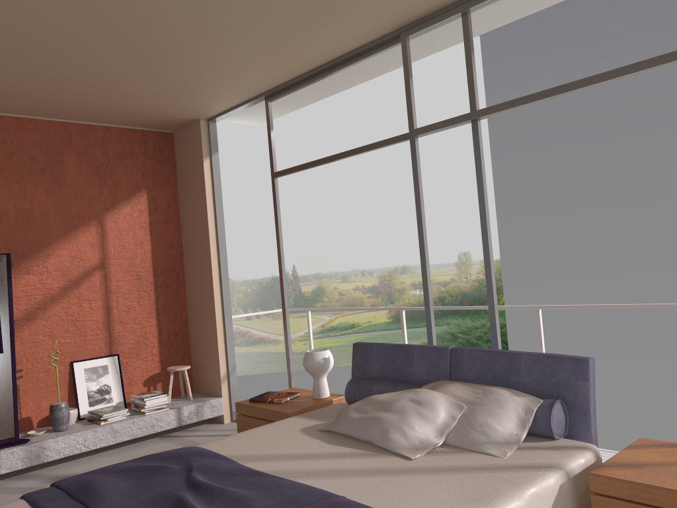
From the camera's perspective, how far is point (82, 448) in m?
5.05

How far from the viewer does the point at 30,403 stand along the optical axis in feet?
17.5

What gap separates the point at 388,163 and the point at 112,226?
18190 millimetres

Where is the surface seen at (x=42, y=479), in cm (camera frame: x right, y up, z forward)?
(-238, -181, 472)

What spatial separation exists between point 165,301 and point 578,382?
4552 millimetres

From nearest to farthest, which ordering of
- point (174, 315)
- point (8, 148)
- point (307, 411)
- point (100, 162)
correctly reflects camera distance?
point (307, 411), point (8, 148), point (100, 162), point (174, 315)

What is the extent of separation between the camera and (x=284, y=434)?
3.34 metres

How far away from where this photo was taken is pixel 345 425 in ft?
10.4

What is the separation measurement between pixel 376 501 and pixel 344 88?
409 cm

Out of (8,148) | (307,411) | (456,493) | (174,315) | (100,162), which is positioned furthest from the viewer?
(174,315)

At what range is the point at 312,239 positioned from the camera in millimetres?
23064

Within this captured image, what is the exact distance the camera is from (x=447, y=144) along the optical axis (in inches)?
924

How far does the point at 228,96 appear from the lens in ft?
17.8

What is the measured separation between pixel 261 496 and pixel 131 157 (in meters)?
4.67

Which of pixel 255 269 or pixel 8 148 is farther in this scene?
pixel 255 269

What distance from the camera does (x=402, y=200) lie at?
76.5 ft

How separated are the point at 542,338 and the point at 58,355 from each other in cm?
432

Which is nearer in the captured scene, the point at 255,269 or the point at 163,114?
the point at 163,114

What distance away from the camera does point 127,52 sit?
13.8 ft

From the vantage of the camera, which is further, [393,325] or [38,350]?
[393,325]

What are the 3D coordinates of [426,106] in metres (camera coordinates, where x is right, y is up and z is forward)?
(3.53, 5.92, 23.48)

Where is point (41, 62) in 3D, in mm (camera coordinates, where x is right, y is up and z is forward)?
(-2155, 1388, 4252)

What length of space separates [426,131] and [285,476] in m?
2.49
